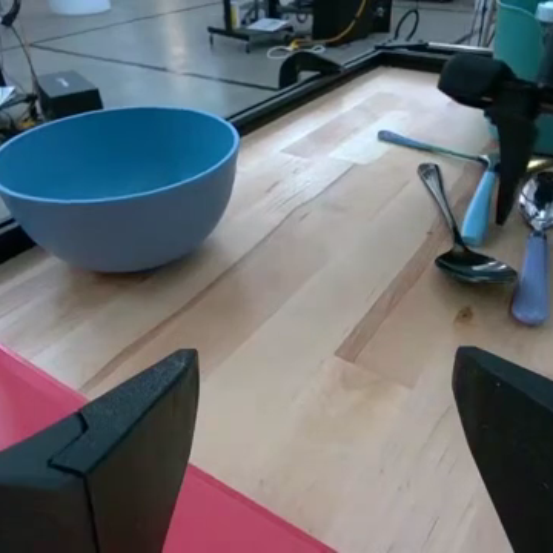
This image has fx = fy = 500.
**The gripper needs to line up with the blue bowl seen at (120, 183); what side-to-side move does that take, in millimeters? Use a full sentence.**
Taken left-right from the claw, the blue bowl seen at (120, 183) is located 134 millimeters left.

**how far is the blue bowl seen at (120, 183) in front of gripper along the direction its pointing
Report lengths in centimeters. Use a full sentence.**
In the gripper's forward direction, the gap from the tips to the blue bowl seen at (120, 183) measures 27.9 centimeters.

